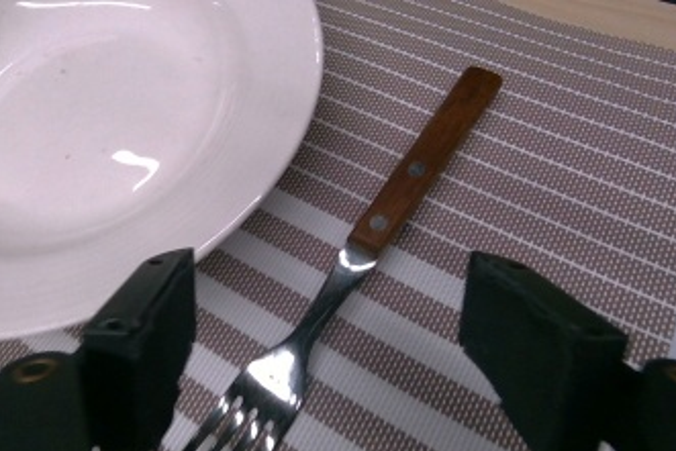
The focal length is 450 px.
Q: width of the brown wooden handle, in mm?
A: 14 mm.
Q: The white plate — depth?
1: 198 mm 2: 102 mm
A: 1: 198 mm
